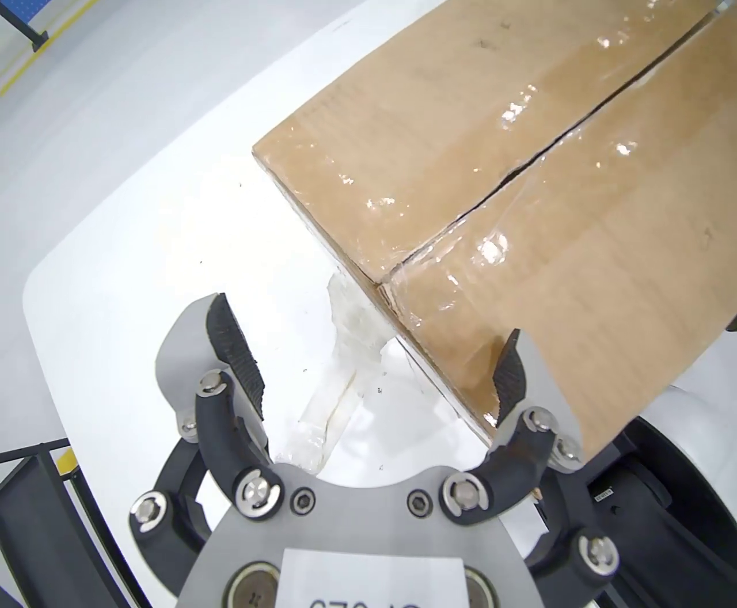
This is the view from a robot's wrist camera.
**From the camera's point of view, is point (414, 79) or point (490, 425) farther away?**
Point (414, 79).

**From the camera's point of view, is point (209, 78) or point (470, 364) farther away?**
Point (209, 78).

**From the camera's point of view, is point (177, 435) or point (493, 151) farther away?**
Point (177, 435).

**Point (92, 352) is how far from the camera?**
Approx. 34.5cm.

